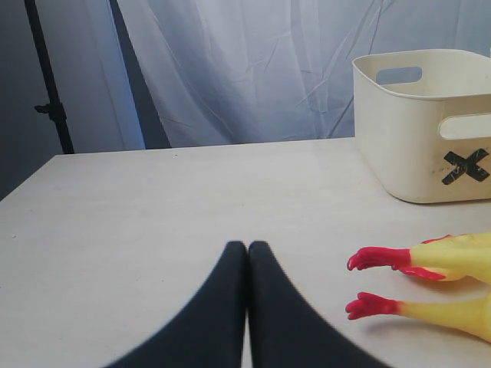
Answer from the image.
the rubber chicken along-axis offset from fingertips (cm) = 20.5
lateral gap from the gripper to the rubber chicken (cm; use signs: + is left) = -18.8
